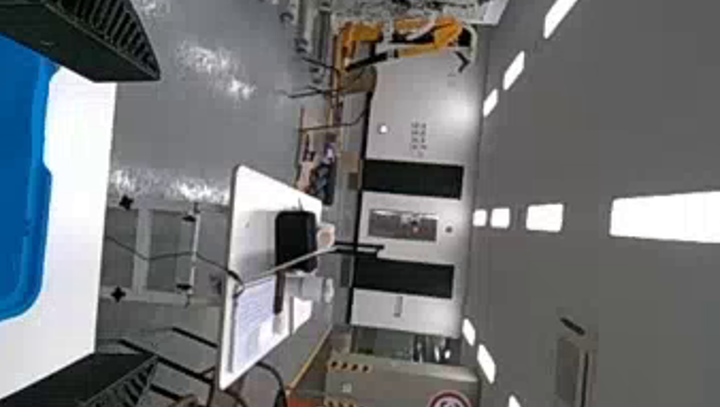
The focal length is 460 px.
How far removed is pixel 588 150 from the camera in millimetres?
4341

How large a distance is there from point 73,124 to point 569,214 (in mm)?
4755

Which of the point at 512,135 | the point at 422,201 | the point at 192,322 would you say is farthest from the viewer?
the point at 422,201

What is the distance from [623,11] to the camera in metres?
3.954

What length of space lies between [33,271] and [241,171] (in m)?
0.887

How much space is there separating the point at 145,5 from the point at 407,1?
2.408 m

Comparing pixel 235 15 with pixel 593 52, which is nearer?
pixel 235 15

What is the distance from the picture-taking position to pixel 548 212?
5.199m

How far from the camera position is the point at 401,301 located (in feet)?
31.599

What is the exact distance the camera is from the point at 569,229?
15.003 ft

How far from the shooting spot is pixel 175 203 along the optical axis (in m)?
1.312

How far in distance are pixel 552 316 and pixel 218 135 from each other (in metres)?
3.728

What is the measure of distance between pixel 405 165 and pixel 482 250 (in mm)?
2415

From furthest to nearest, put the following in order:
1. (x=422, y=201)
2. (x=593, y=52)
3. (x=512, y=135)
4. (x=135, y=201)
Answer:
(x=422, y=201) → (x=512, y=135) → (x=593, y=52) → (x=135, y=201)

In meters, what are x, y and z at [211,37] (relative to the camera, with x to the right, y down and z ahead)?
(-0.828, -0.928, 2.544)

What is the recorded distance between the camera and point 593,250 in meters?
3.992

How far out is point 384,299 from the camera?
966.3cm

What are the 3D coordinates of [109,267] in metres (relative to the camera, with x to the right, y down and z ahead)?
(-0.989, 0.252, 1.747)

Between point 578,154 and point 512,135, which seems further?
point 512,135

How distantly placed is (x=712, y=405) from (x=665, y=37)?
233.0cm

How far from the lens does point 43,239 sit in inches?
14.28

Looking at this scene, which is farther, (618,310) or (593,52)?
(593,52)

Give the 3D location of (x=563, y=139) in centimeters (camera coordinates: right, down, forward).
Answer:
(214.4, -67.5, 503.7)
